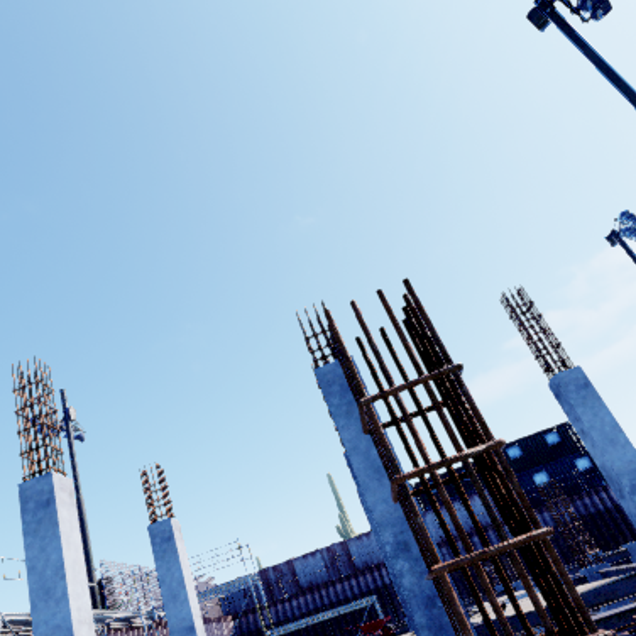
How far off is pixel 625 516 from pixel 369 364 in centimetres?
3694

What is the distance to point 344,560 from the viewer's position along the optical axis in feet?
118

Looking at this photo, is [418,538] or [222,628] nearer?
[418,538]

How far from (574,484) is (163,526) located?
107 ft

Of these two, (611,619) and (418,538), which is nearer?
(418,538)

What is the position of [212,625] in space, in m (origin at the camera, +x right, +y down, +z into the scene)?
(-6.14, 17.81, 28.94)

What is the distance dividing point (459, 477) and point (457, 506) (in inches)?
1467

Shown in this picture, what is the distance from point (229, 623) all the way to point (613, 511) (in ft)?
79.6

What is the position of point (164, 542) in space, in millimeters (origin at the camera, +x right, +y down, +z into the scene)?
(-3637, 5347, 11910)

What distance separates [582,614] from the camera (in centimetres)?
213

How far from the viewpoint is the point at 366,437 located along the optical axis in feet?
24.8

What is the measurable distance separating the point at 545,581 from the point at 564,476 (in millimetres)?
39192

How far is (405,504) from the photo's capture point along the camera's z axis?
2.54 meters

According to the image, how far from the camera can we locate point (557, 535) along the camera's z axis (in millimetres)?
33324

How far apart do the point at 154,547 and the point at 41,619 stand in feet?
17.2

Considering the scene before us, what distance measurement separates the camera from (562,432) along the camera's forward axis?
4119cm

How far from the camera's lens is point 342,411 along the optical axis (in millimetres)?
7765

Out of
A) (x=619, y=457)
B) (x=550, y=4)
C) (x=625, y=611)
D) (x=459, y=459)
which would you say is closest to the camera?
(x=459, y=459)

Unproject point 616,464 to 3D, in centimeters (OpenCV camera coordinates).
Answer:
(603, 314, 1175)

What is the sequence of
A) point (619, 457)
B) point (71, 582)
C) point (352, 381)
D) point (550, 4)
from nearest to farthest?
point (352, 381) < point (71, 582) < point (619, 457) < point (550, 4)

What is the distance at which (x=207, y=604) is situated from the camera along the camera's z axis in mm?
30516

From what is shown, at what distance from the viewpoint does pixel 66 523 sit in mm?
7640
